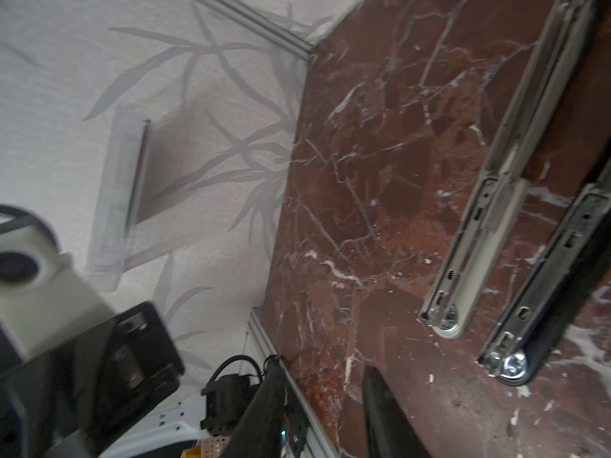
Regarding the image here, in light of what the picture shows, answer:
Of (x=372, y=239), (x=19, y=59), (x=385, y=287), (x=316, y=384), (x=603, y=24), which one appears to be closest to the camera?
(x=603, y=24)

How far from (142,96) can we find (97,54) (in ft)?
0.33

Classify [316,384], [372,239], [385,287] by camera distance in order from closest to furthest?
1. [385,287]
2. [372,239]
3. [316,384]

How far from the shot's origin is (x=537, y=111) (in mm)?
199

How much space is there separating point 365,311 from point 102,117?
0.68 meters

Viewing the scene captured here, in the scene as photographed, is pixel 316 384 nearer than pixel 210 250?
Yes

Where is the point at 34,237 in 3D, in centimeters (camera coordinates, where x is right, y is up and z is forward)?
(-16.4, -0.5, 16.7)

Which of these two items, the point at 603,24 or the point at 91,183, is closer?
the point at 603,24

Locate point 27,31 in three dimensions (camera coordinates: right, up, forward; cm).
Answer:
(-53.8, 36.1, 53.8)

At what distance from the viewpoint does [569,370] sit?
0.554 feet

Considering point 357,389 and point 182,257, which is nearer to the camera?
point 357,389

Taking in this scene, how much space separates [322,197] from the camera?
520mm

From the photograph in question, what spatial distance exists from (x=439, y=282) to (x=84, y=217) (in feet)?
2.42

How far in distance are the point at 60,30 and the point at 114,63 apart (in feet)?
0.30

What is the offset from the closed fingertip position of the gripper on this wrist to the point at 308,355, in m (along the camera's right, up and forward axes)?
(0.003, -0.169, 0.385)

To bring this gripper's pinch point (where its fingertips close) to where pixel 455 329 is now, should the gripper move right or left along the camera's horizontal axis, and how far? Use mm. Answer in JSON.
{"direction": "right", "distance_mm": 139}

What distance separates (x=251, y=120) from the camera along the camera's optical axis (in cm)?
73.1

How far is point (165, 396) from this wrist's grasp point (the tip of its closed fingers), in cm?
16.2

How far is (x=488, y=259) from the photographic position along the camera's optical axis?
0.23m

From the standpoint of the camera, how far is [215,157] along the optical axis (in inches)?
27.94

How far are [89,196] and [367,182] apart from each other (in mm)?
623

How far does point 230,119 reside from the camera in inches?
27.97

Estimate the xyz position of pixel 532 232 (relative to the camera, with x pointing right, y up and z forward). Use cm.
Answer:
(18.7, -0.3, 20.1)

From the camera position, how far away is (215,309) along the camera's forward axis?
2.545 feet

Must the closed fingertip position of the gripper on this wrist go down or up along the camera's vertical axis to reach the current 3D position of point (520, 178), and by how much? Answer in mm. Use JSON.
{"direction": "up", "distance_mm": 92}

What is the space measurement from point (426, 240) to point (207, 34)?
0.70 m

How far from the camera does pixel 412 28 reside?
0.36 meters
